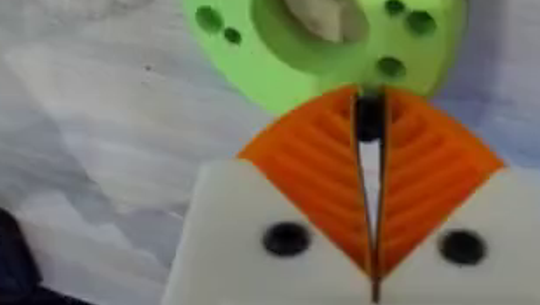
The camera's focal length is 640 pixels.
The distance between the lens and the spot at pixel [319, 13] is 20.9 cm.
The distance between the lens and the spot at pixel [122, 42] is 25.9 cm.
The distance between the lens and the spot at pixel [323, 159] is 17.3 cm.
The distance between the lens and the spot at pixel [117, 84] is 27.6 cm.
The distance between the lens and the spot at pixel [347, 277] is 13.8 cm.
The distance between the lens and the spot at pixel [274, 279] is 14.0 cm.
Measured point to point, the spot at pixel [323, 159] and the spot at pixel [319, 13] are 6.0 cm apart.
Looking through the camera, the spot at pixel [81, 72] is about 28.1 cm away.
